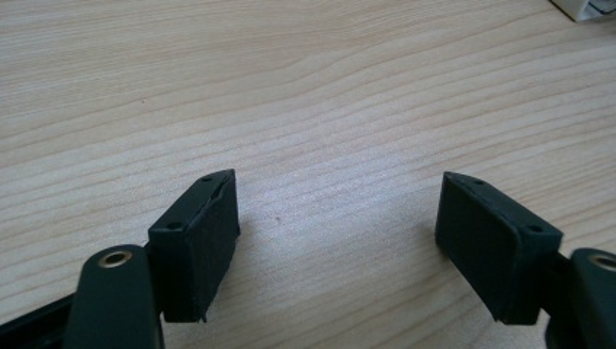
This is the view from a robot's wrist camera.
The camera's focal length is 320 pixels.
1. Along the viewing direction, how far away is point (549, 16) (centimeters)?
16.8 cm
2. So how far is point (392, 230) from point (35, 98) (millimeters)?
161 mm
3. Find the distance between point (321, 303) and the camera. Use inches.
3.9 in
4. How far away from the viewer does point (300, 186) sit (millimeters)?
118 mm
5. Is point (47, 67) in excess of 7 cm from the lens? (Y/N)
Y
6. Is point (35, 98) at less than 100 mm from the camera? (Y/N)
N
